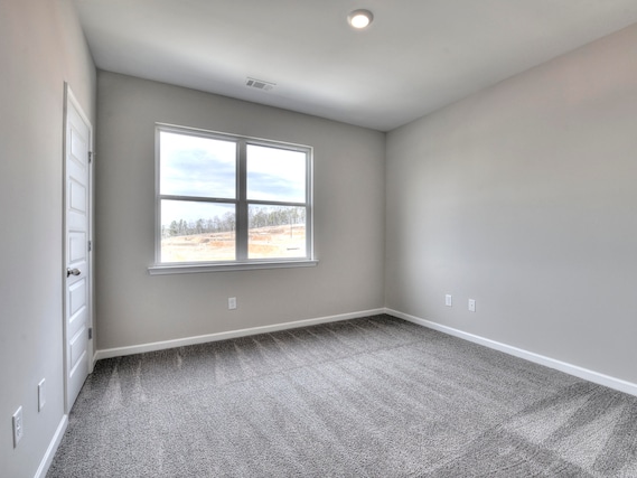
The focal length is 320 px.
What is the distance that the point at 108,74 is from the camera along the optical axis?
10.1 ft

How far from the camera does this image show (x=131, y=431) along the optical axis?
197 cm

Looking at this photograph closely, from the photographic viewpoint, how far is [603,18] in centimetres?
218

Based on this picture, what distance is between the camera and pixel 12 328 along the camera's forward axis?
1.36 m

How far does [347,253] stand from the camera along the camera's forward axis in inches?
173

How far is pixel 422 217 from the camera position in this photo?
4056 millimetres

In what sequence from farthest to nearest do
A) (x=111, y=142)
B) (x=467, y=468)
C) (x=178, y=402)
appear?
(x=111, y=142)
(x=178, y=402)
(x=467, y=468)

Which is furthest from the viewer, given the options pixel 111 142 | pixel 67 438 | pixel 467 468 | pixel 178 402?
pixel 111 142

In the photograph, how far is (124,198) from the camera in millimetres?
3124

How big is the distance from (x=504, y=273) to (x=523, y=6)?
2205 mm

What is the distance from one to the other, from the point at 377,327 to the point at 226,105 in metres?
3.14

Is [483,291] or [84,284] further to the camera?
[483,291]

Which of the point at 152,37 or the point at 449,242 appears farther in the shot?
the point at 449,242

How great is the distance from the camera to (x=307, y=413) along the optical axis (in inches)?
83.3

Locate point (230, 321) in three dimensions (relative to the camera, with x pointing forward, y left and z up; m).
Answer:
(3.61, 0.97, -0.92)

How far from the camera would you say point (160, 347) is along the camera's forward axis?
3.27m

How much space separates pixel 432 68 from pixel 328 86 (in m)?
1.03

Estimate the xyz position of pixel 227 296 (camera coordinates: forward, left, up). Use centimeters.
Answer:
(359, 99, -63)

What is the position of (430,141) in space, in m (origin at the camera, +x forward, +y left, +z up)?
(3.94, -1.40, 1.21)

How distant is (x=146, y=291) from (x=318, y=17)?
2834 millimetres

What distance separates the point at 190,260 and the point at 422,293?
279 centimetres

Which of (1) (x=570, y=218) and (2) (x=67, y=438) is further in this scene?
(1) (x=570, y=218)

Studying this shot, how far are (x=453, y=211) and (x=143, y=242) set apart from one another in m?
3.31
